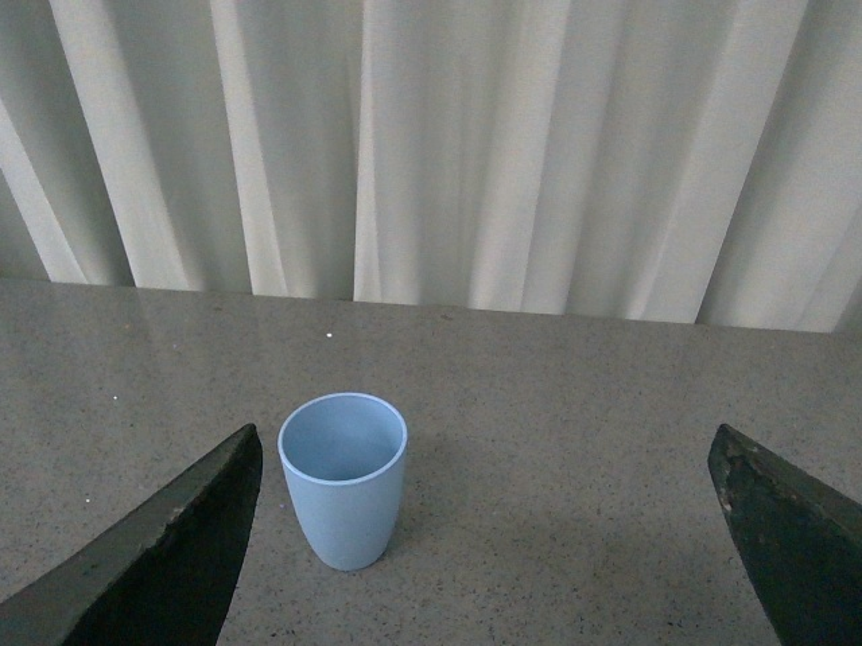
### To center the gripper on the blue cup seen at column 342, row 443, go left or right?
left

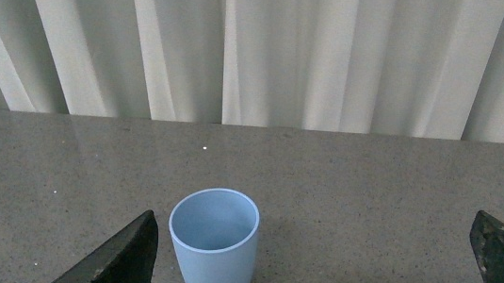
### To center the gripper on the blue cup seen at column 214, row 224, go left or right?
left

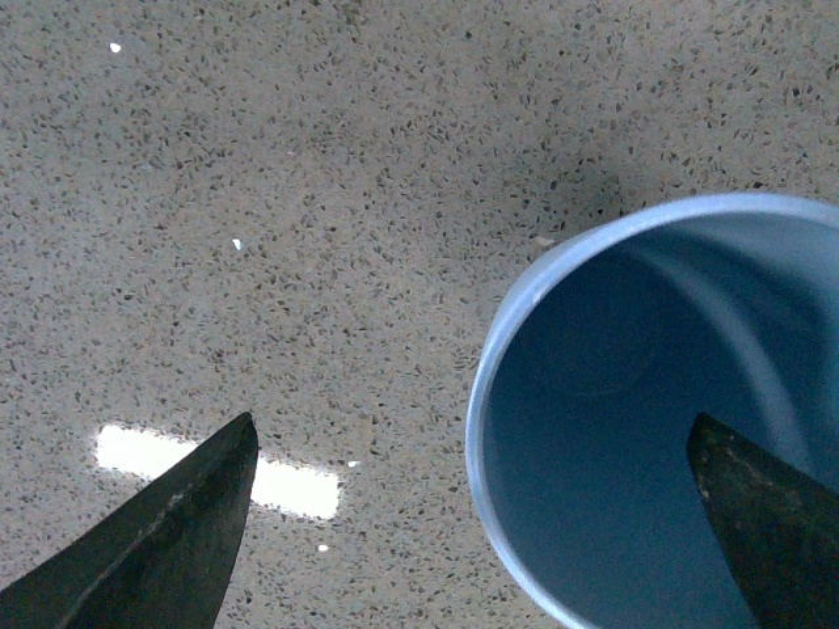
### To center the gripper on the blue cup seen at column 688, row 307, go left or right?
right

